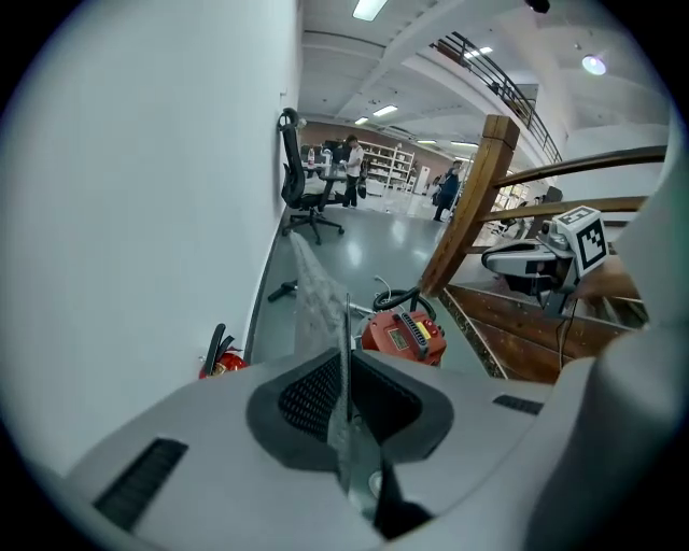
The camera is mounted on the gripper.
Can you tell me which is farther away, point [280, 278] or point [325, 197]?
Point [325, 197].

Can you tell me which is farther away, point [434, 257] or point [403, 315]?
Point [434, 257].

Can you tell me which is farther away, point [391, 259] or point [440, 160]?
Point [440, 160].

Estimate how far from the lens point [461, 213] is.
847 mm.

I'd like to know the distance between point [434, 257] and point [325, 197].
1014 mm.

